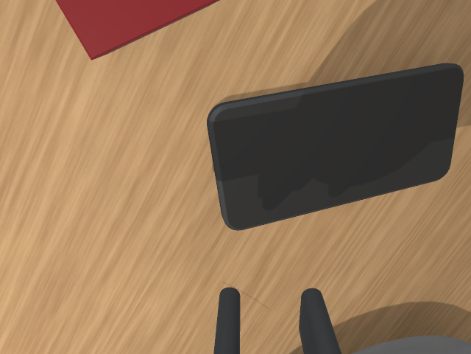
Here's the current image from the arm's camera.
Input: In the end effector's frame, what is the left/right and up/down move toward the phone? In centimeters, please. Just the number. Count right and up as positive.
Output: (3.7, 4.5)
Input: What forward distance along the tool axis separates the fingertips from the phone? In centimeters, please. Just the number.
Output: 7.1
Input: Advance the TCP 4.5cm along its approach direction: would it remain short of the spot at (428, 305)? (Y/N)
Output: Y
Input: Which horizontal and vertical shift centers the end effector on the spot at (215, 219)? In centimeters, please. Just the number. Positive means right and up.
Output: (-2.5, 0.4)
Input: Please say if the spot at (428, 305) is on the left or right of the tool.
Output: right
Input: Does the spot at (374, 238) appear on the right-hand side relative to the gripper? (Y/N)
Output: Y
